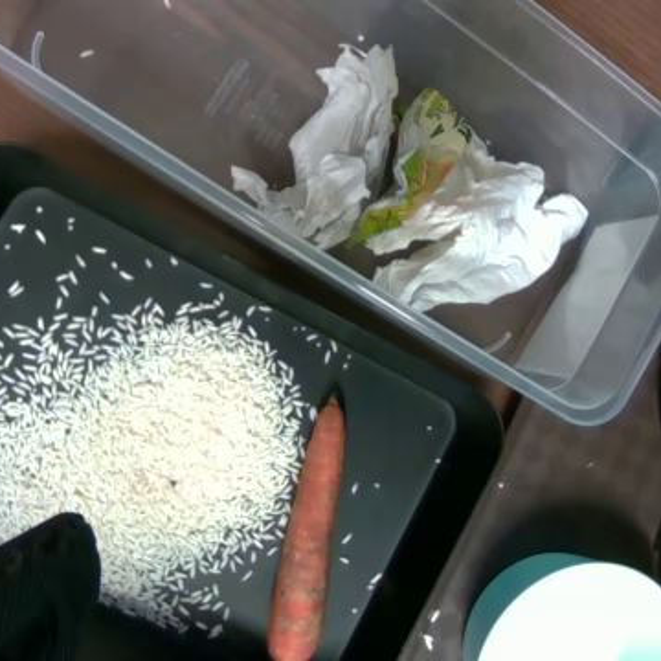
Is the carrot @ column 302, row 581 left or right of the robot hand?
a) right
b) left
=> b
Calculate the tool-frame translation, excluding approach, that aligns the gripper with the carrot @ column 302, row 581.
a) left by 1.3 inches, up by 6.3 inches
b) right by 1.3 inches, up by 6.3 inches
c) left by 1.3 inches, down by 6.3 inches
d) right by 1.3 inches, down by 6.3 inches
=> c
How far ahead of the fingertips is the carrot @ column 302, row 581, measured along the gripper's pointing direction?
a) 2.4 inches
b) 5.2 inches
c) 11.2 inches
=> b
